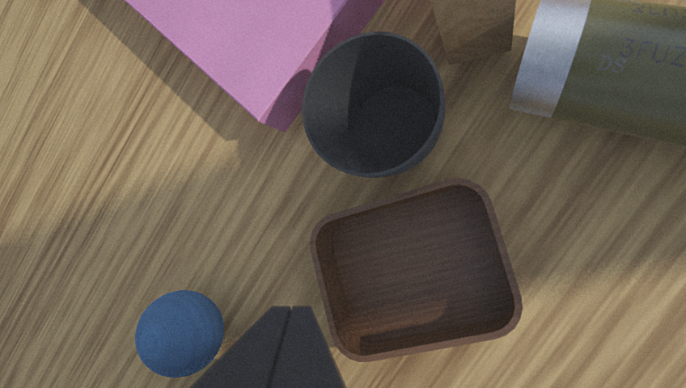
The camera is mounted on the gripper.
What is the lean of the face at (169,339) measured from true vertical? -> ~65°.
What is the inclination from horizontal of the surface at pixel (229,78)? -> ~0°.
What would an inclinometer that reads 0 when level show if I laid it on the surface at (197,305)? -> ~77°.
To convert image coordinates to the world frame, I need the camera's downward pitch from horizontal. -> ~71°.
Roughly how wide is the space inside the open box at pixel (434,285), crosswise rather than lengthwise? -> ~0.056 metres.
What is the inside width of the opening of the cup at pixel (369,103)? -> ~0.051 metres.
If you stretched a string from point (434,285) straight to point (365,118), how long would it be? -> ~0.082 metres.
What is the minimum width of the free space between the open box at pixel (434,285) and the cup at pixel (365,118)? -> ~0.008 metres.
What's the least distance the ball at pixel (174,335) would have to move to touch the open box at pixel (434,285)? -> ~0.057 metres.
